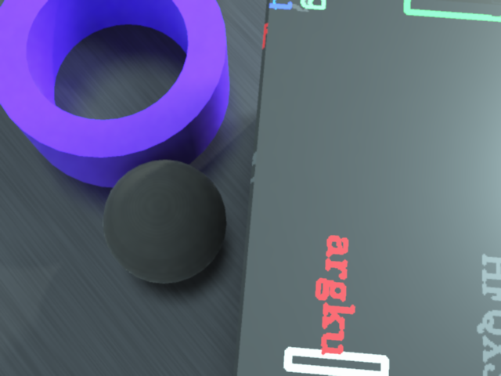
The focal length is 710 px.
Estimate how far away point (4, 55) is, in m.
0.33
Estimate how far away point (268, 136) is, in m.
0.16
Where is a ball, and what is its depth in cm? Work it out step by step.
Position in the image: (164, 221)
Edges: (121, 178), (207, 264)
Apparent size = √((207 − 121)² + (264 − 178)²) = 122 px
Real size ≈ 5.4 cm
Depth = focal length × real size ÷ apparent size = 710 × 5.4 ÷ 122 = 31.4 cm
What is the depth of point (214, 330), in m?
0.34
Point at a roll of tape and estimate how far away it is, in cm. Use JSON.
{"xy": [126, 139], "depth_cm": 31.9}
